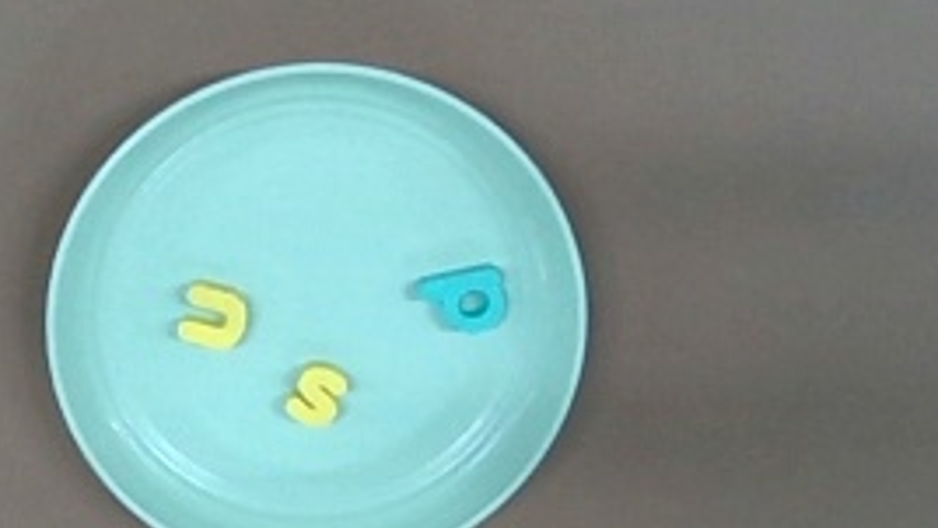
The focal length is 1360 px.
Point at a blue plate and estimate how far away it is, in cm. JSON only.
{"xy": [316, 284], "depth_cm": 50.8}
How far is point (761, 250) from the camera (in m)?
0.516
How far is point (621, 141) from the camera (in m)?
0.500
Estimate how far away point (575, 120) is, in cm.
49.8
